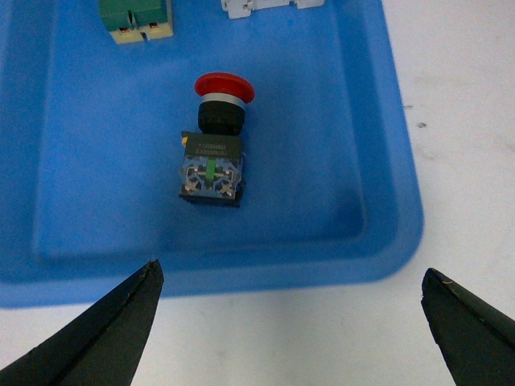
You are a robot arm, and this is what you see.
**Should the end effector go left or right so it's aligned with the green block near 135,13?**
Left

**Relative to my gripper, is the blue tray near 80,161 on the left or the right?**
Left

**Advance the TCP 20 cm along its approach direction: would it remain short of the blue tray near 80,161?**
No

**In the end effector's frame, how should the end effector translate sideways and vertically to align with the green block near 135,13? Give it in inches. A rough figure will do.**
Left: 3 in, up: 3 in

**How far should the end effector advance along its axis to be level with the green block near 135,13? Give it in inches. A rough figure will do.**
6 in

